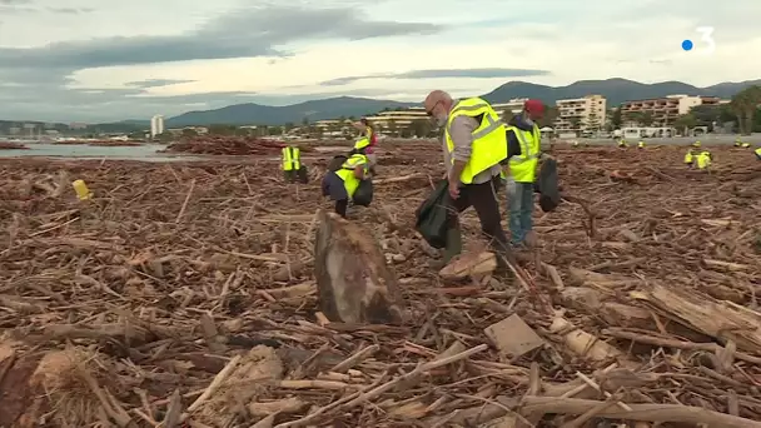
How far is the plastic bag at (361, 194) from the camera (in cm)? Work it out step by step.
Edge pixels: (367, 178), (367, 206)
Real size ≈ 38.3 cm
Apparent size = 206 − 178 = 28 px
Focal length ≈ 740 px
Depth = focal length × real size / apparent size = 740 × 38.3 / 28 = 1012.2 cm
